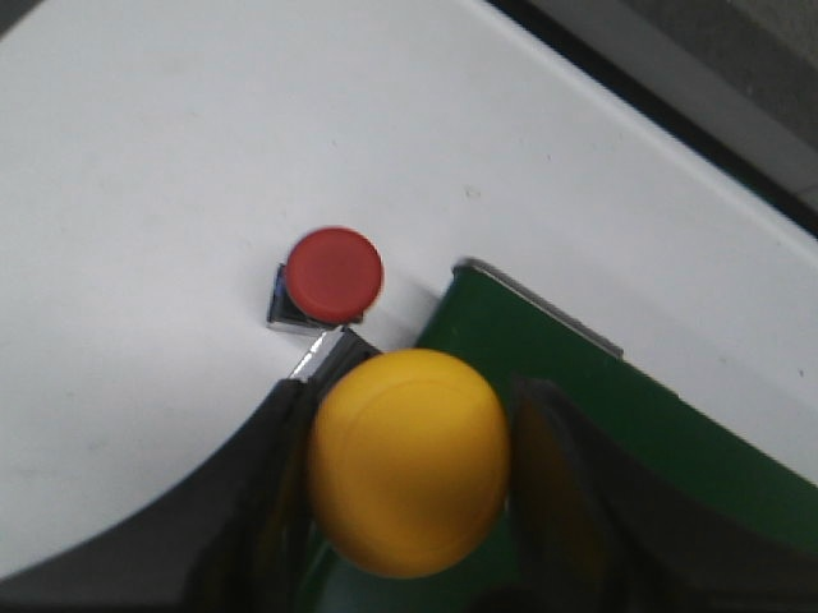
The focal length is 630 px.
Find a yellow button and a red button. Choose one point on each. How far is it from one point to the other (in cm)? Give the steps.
Yellow button: pixel (407, 460), depth ≈ 10.4 cm
Red button: pixel (334, 271), depth ≈ 23.8 cm
Difference in the image plane ≈ 4.3 cm
Depth difference = 23.8 - 10.4 = 13.4 cm
Distance = √(difference in the image plane² + depth difference²) = √(4.3² + 13.4²) = 14.1 cm
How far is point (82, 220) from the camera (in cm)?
28.7
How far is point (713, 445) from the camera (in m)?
0.273
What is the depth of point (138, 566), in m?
0.062
